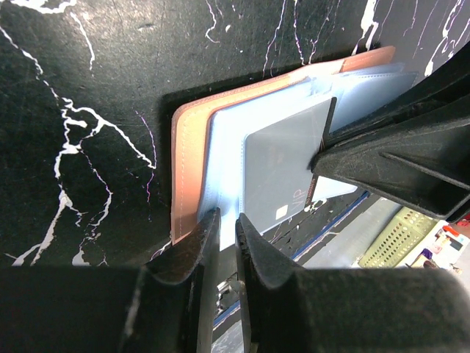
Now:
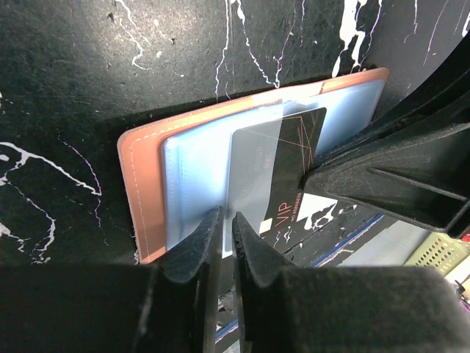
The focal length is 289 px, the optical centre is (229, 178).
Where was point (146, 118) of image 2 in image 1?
[206, 91]
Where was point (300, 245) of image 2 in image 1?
[297, 227]
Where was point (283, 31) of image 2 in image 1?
[322, 15]
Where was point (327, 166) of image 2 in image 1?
[341, 148]
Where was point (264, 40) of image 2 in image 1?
[307, 23]
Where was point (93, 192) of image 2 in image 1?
[149, 165]
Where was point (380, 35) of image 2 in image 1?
[388, 27]
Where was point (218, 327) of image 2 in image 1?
[220, 310]
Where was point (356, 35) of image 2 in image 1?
[372, 25]
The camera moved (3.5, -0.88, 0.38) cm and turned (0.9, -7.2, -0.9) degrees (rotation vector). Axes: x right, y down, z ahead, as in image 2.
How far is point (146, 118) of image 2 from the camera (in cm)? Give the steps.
Match in image 1: (206, 91)
Lens distortion: small
Without the rotation = (206, 91) rotated by (-0.9, 7.2, 0.9) degrees = (244, 96)
Shift in x = 244 − 146 = 98 px
Pixels from centre = 244 − 229 = 15 px
Depth = (focal length × move right − pixels from centre × move ahead) ÷ shift = (289 × 3.5 − 15 × 0.38) ÷ 98 = (1011.5 − 5.7) ÷ 98 = 1005.8 ÷ 98 = 10.3 cm
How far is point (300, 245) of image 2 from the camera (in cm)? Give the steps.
Match in image 1: (297, 227)
Lens distortion: small
Without the rotation = (297, 227) rotated by (-0.9, 7.2, 0.9) degrees = (336, 235)
Shift in x = 336 − 300 = 36 px
Pixels from centre = 336 − 229 = 107 px
Depth = (focal length × move right − pixels from centre × move ahead) ÷ shift = (289 × 3.5 − 107 × 0.38) ÷ 36 = (1011.5 − 40.66) ÷ 36 = 970.84 ÷ 36 = 27.0 cm
